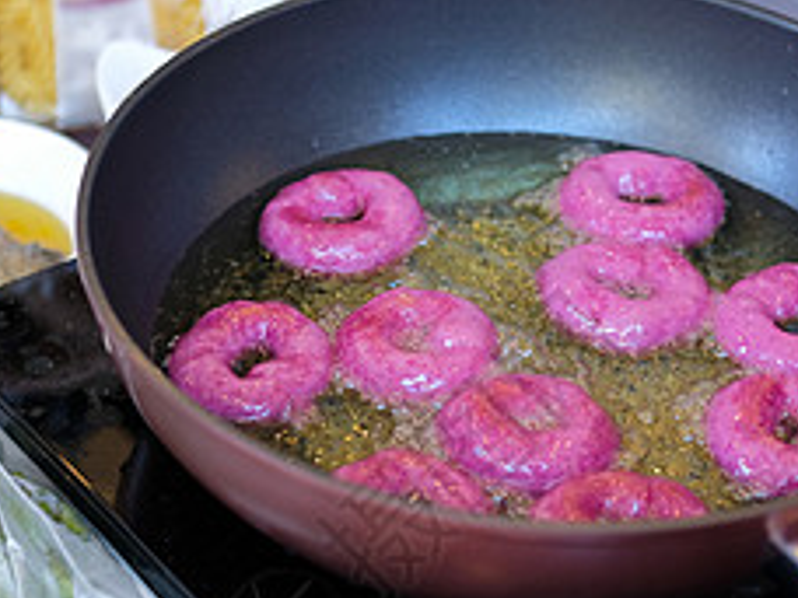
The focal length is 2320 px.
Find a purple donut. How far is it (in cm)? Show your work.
Position in the image: (526, 431)
Endpoints: (439, 424), (617, 438)
Apparent size = sqrt((617 - 439)^2 + (438 - 424)^2) = 179 px
Physical size ≈ 5.6 cm
Distance from the camera = focal length * physical size / apparent size = 2320 * 5.6 / 179 = 72.6 cm
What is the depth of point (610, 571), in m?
0.65
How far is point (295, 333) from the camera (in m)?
0.76
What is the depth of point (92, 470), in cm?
73.6
